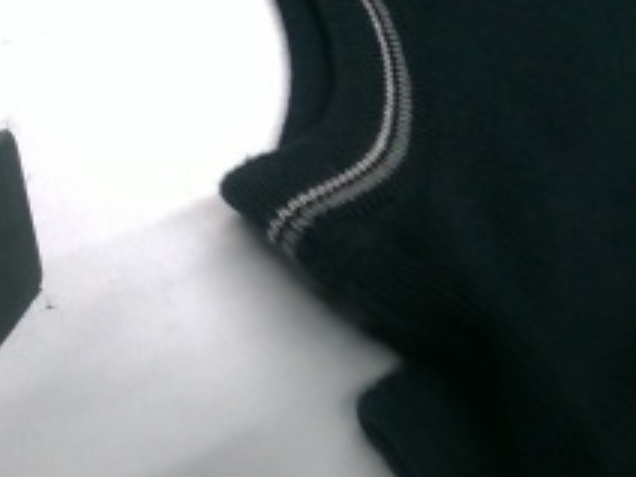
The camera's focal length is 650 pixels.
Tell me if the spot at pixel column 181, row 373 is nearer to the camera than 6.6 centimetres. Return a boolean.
false

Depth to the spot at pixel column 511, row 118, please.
18.8 centimetres from the camera.

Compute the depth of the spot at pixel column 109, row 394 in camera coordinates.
13.4 centimetres.

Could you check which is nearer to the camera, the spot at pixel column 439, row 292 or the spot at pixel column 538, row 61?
The spot at pixel column 439, row 292 is closest.

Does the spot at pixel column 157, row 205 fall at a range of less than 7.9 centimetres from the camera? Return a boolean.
false

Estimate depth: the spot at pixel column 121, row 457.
Estimated at 12.9 centimetres.

